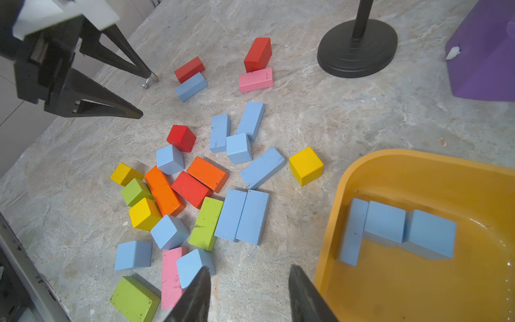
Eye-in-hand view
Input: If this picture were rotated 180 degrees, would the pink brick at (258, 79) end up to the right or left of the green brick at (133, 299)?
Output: Left.
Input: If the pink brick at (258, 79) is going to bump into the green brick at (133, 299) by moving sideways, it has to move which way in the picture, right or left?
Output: Left.
